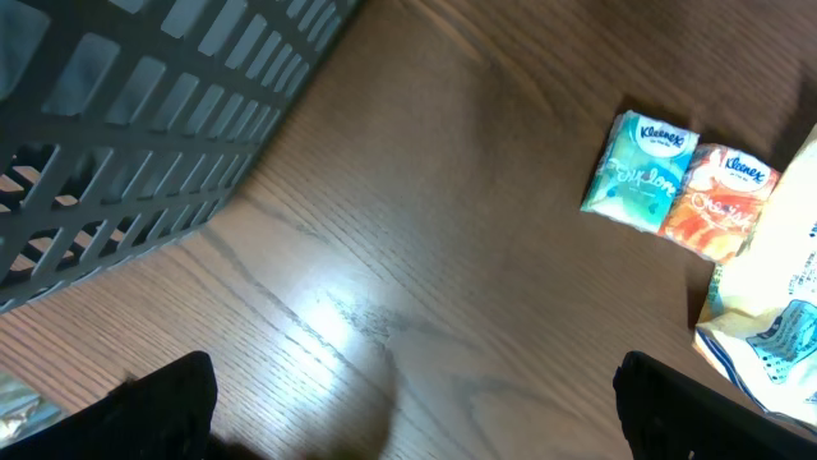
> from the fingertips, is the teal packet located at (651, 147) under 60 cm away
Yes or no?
Yes.
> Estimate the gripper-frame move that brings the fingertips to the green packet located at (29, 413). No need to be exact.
Left: 33 cm, down: 22 cm and forward: 18 cm.
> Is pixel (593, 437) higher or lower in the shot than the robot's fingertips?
Lower.
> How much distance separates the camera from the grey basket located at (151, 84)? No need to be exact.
15 cm.
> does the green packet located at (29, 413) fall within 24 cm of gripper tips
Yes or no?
No.
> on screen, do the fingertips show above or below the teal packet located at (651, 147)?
Below.
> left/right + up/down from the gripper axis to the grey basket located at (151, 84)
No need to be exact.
Left: 10 cm and up: 5 cm.
